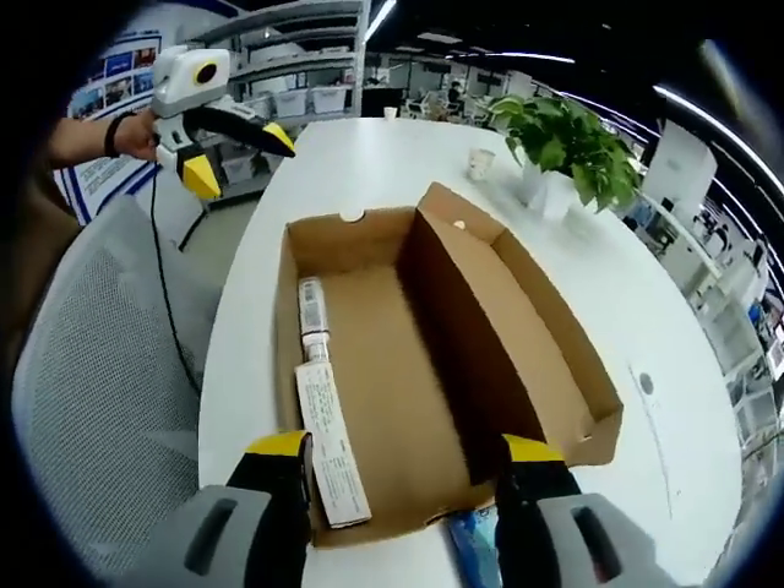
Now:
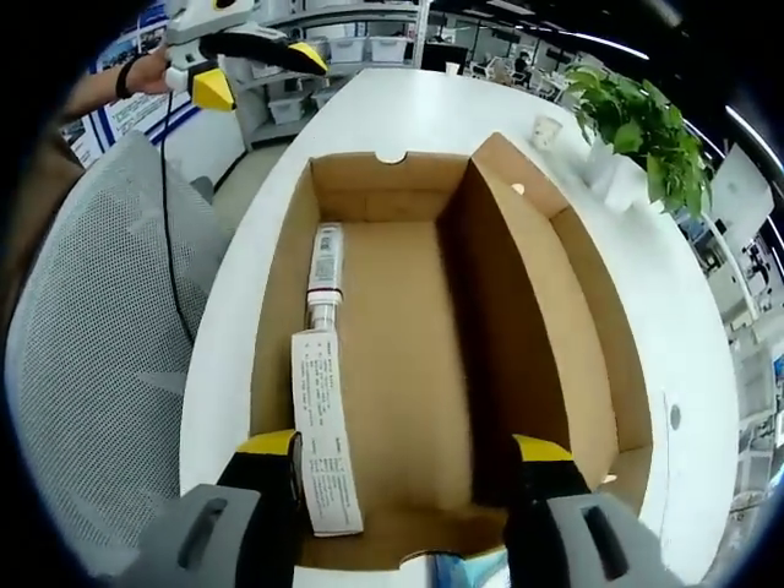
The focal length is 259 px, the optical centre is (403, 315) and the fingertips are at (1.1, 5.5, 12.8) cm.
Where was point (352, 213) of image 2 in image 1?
[324, 266]
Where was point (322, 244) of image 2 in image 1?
[307, 295]
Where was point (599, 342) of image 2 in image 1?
[554, 340]
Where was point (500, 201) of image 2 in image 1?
[444, 240]
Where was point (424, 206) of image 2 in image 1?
[384, 252]
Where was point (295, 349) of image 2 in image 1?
[300, 377]
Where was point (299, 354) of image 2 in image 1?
[303, 380]
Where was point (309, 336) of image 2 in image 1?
[309, 367]
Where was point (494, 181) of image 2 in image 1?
[437, 224]
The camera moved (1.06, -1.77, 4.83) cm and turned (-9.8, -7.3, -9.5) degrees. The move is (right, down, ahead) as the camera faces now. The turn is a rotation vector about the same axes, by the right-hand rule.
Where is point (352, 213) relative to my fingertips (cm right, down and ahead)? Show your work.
In image 1: (324, 266)
Lens distortion: small
Corrected for the turn = (324, 266) rotated by (9.8, 7.3, 9.5) degrees = (369, 210)
Disparity in x = 369 - 352 = 17 px
Pixels from centre = 369 - 403 = -34 px
Depth = (focal length * move right - pixels from centre * move ahead) / disparity = (259 * 1.06 - (-34) * 4.83) / 17 = (274.54 - (-164.22)) / 17 = 438.76 / 17 = 25.8 cm
Right of the camera: about -5.5 cm
Down from the camera: about -10.9 cm
From the fingertips = (right, down, depth) - fingertips = (-5.5, -10.9, 25.8) - (1.1, 5.5, 12.8) = (-6.6, -16.4, 13.0) cm
Between the fingers? no
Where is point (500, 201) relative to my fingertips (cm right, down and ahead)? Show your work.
In image 1: (444, 240)
Lens distortion: too large to triangulate
Estimated depth: about 18.5 cm
Right of the camera: about 7.9 cm
Down from the camera: about -9.3 cm
From the fingertips = (right, down, depth) - fingertips = (7.9, -9.3, 18.5) - (1.1, 5.5, 12.8) = (6.8, -14.8, 5.7) cm
Between the fingers? no
